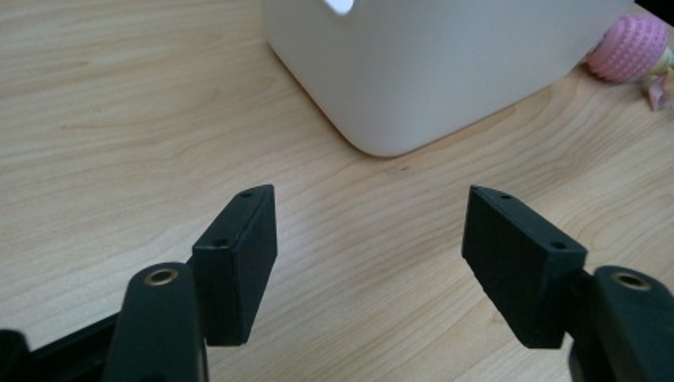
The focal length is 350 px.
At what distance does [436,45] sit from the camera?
0.516 feet

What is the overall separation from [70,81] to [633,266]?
39.5cm

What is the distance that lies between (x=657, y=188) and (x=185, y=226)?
34.6 cm

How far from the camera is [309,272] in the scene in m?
0.190

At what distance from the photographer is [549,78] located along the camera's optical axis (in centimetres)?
28.6

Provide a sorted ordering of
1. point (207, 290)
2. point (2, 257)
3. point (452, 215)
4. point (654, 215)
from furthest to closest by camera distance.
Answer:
point (654, 215)
point (452, 215)
point (2, 257)
point (207, 290)

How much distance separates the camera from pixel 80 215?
18.3 cm

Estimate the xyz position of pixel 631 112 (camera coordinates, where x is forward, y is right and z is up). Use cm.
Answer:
(32.0, 27.6, 7.4)

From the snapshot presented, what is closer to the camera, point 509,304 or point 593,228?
point 509,304

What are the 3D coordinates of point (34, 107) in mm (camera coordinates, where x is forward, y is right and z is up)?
(215, -190, 53)

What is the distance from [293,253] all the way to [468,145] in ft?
0.517

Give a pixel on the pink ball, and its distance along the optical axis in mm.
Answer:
(631, 48), 302 mm

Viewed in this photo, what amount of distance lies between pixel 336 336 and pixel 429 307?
0.055m

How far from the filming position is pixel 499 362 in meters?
0.180

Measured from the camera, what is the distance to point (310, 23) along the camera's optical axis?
7.92 inches

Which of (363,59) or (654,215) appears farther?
(654,215)

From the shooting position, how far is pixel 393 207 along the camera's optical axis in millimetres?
222

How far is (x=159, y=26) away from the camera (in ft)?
0.910
